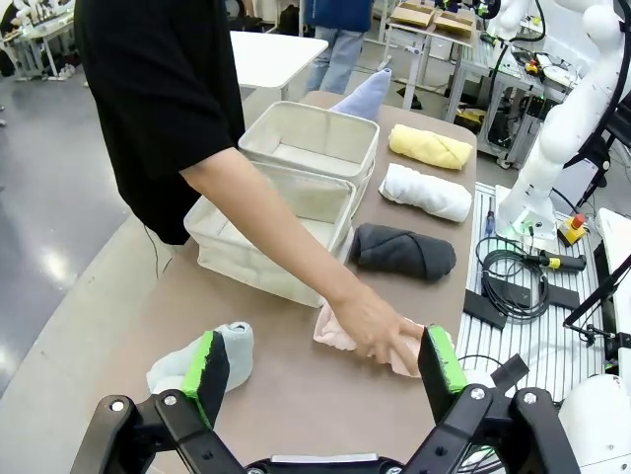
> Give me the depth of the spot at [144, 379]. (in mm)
552mm.
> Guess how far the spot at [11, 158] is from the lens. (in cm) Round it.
243cm.
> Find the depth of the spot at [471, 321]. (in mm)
806mm.
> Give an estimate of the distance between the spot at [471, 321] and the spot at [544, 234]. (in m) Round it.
0.43m.
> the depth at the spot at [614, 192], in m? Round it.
2.41m.
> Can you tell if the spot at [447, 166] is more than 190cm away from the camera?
No.
